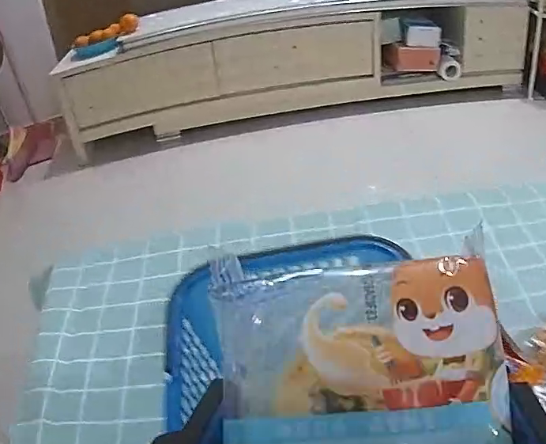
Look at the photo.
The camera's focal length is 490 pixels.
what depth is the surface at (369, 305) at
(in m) 0.113 m
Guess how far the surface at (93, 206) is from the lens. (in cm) 155.3 cm
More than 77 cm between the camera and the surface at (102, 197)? yes
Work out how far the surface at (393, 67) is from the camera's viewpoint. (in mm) 1643 mm
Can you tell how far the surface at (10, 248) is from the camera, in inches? 58.1 in
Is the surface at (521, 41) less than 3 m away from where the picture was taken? yes
